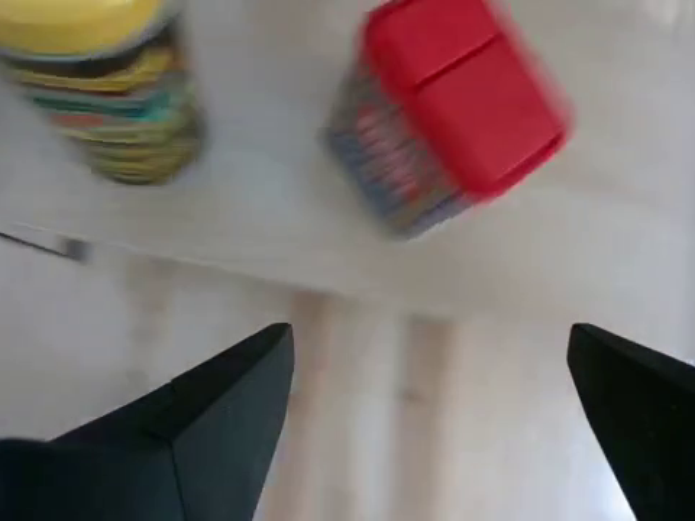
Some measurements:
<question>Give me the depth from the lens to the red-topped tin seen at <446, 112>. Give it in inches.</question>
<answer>5.2 in.</answer>
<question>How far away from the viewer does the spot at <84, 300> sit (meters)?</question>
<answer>0.317 m.</answer>
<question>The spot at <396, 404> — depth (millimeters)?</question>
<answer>349 mm.</answer>
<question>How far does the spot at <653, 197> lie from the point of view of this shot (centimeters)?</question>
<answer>24.3 cm.</answer>
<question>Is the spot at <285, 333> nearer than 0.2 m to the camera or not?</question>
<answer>Yes.</answer>
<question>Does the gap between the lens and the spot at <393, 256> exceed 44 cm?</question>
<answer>No.</answer>
